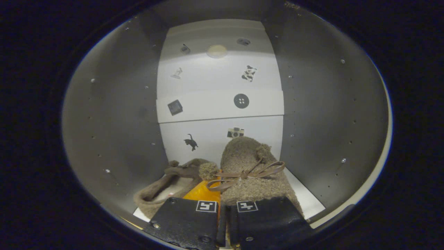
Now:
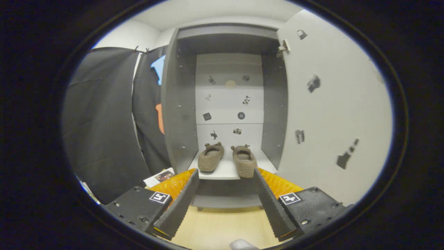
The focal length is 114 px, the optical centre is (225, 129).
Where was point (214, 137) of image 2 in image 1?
[192, 147]
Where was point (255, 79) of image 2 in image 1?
[259, 44]
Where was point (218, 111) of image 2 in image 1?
[197, 95]
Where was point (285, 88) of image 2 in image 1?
out of view
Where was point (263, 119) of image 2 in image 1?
[283, 108]
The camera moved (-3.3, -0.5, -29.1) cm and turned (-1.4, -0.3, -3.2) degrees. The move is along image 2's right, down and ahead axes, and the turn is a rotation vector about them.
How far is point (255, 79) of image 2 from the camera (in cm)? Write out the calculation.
Same point in image 1: (259, 44)
Lens distortion: too large to triangulate
Depth ≈ 52.5 cm
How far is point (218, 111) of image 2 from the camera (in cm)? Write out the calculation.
Same point in image 1: (197, 95)
Lens distortion: too large to triangulate
Depth ≈ 56.1 cm
